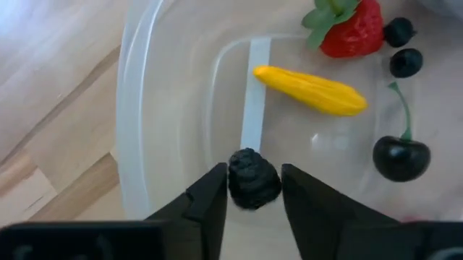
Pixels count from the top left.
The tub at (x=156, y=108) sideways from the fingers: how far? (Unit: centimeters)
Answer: left by 6.5
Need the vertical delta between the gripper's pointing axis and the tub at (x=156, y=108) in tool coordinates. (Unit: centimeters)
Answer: up by 1.4
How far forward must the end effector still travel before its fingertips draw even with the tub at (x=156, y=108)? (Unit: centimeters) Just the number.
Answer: 6.5
